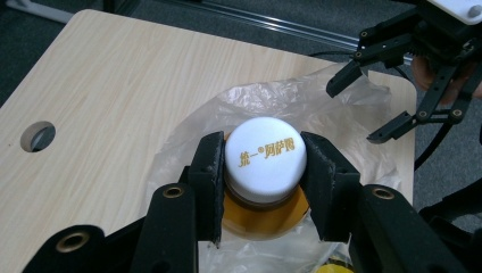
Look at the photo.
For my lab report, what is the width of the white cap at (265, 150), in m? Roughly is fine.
roughly 0.03 m
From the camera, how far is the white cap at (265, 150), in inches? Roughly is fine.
roughly 4 in
